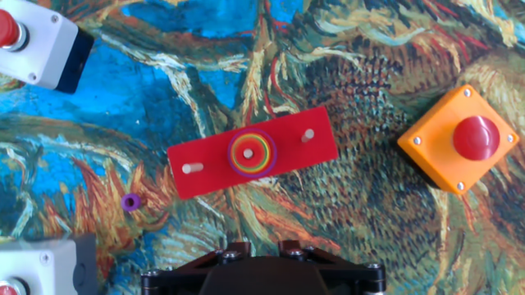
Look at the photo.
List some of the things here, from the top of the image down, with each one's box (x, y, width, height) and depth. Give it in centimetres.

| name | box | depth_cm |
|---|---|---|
| orange push button box | [398, 85, 121, 109] | 31.9 |
| red peg board | [167, 107, 171, 92] | 39.6 |
| colorful stacking ring | [228, 129, 48, 49] | 34.1 |
| small purple ring | [121, 193, 20, 18] | 40.6 |

